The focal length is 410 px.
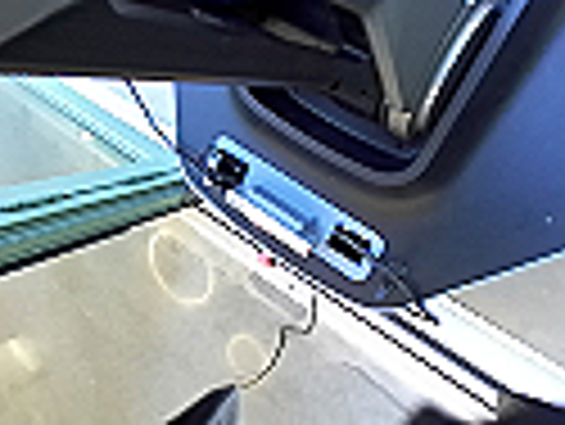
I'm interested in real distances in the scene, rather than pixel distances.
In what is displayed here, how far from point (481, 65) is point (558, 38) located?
0.224 feet

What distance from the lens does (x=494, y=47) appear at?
26.5 centimetres

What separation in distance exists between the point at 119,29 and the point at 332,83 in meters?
0.182

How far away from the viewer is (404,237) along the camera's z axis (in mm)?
362

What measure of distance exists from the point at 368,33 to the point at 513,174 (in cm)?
18.9

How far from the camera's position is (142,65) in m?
0.124

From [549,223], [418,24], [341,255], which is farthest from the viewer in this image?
[341,255]

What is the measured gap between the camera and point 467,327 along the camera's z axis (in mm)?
639

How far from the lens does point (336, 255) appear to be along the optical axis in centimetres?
39.1

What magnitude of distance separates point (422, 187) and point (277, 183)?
13.9cm

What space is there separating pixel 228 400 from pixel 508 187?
0.295m

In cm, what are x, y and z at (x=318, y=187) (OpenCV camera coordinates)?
(3.4, -2.3, 38.3)

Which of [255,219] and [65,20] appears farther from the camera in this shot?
[255,219]

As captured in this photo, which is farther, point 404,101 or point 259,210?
point 259,210

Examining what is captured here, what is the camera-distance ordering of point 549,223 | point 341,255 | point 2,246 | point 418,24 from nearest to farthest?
point 418,24, point 549,223, point 341,255, point 2,246

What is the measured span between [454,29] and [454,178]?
129 millimetres

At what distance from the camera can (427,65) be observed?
9.64 inches

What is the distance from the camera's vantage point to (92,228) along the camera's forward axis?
2.316 feet

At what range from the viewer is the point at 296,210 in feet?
1.310

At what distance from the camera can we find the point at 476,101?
310 millimetres

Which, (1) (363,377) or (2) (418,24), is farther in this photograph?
(1) (363,377)

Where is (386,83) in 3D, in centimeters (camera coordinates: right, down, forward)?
(6.2, -7.7, 24.1)

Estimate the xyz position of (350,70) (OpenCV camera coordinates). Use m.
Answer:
(0.046, -0.097, 0.275)
